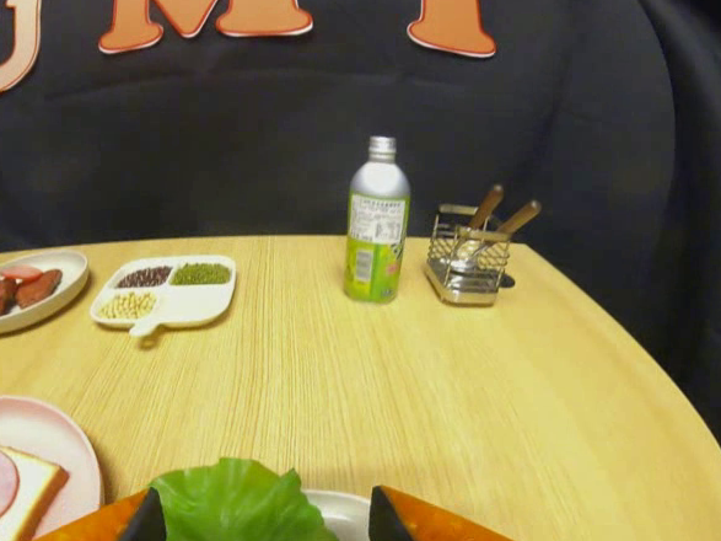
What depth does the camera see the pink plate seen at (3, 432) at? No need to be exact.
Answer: The depth is 19cm.
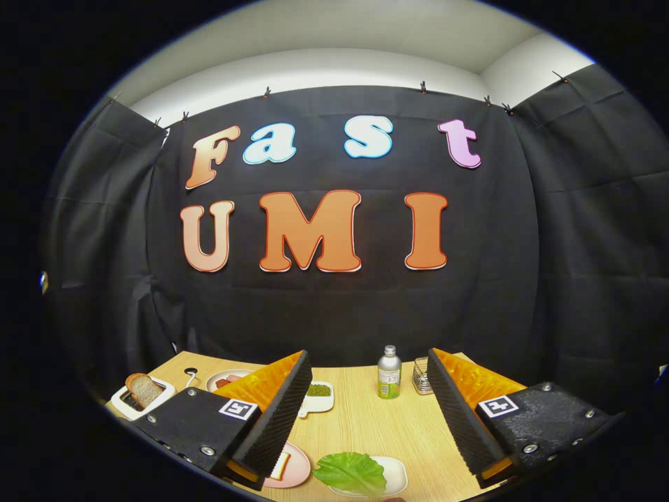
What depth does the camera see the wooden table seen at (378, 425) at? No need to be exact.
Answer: The depth is 38cm.
